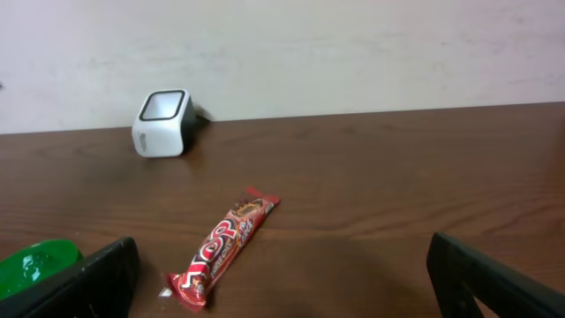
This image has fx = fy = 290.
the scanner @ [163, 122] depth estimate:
19.0 in
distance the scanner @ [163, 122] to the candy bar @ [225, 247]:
11.3 in
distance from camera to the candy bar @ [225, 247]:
11.2 in
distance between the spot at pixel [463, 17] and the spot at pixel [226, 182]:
19.8 in
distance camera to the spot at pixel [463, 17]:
19.9 in
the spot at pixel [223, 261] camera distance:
11.0 in
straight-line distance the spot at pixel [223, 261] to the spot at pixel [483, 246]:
10.2 in
